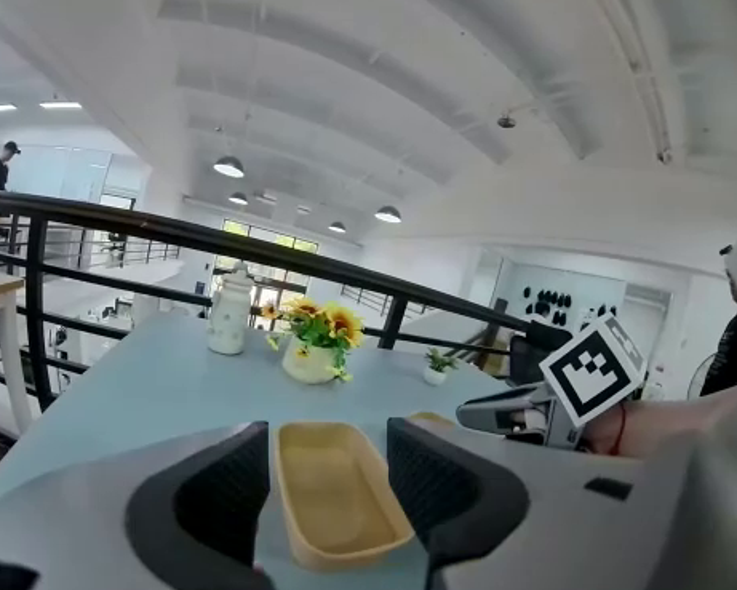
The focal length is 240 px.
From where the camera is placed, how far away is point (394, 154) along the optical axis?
14.288 feet

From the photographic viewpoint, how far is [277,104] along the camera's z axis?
3.310 metres

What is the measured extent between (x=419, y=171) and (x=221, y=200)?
4870 millimetres

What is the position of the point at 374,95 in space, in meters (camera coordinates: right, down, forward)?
(0.193, -2.973, 3.091)

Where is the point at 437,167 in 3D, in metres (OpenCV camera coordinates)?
(1.385, -2.481, 4.476)

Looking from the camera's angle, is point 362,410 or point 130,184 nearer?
point 362,410

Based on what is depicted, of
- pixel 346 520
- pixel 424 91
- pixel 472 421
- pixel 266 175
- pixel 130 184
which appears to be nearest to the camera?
pixel 346 520

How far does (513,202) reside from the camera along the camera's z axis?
378.6cm

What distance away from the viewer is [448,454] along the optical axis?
0.207 ft

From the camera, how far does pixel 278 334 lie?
44.6 cm

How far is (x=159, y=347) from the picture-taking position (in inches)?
14.03

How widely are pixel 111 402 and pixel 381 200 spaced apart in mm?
6510

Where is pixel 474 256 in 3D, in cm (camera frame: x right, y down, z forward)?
(203.3, -73.8, 458.7)

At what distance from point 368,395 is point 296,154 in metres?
5.334

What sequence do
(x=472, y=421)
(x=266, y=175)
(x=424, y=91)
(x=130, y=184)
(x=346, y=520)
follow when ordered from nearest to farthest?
(x=346, y=520) → (x=472, y=421) → (x=424, y=91) → (x=130, y=184) → (x=266, y=175)

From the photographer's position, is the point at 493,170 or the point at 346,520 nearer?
the point at 346,520

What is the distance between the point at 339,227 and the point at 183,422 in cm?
660.5

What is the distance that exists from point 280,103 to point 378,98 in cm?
160.5

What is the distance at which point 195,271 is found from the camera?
5565mm

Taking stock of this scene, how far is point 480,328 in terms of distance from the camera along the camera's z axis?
11.956 feet

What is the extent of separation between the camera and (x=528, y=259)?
16.488 feet

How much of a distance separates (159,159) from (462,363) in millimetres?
5587

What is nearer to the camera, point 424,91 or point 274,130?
point 424,91
